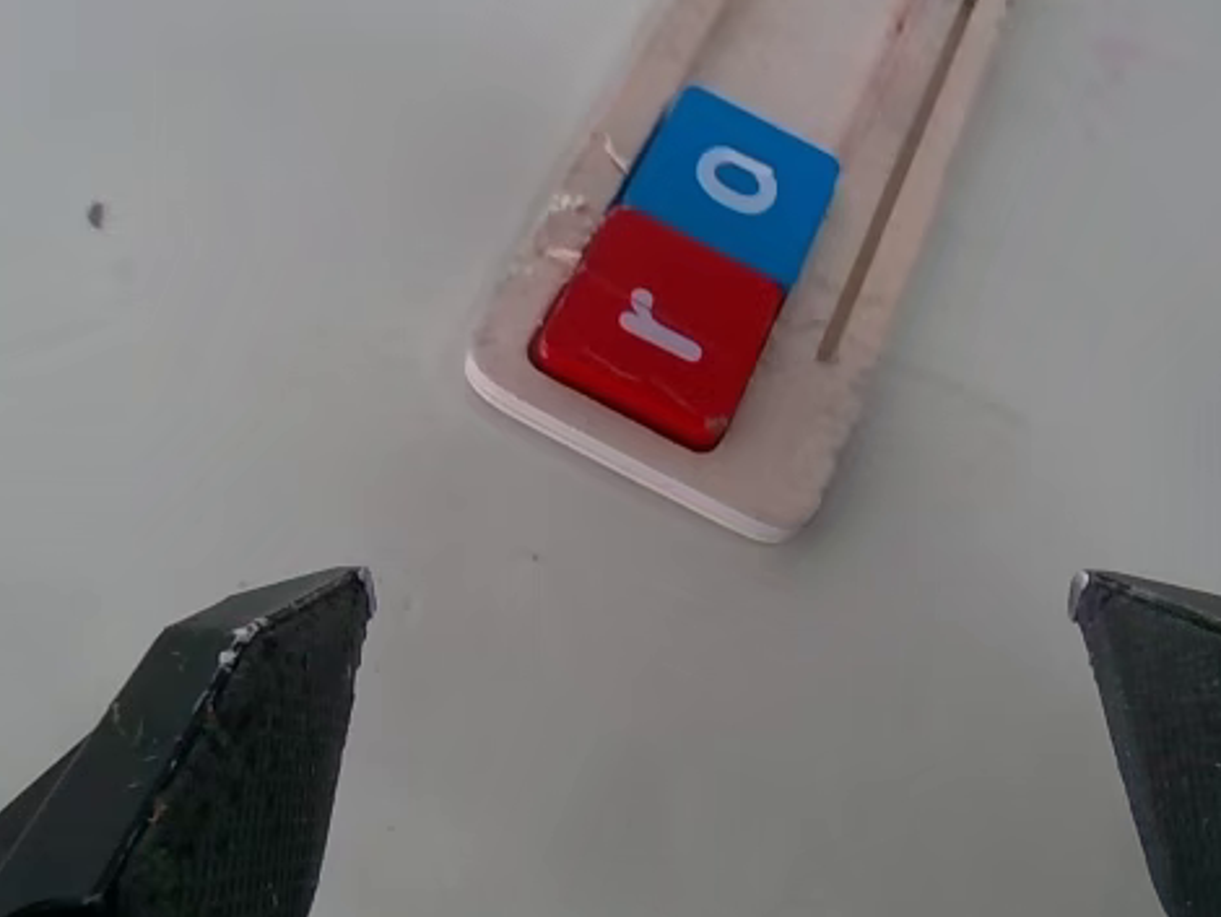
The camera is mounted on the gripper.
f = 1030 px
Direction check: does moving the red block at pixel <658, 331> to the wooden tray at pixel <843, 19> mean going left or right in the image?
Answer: right
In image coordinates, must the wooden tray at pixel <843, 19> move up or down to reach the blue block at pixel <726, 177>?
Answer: down
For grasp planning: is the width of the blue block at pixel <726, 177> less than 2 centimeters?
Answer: no
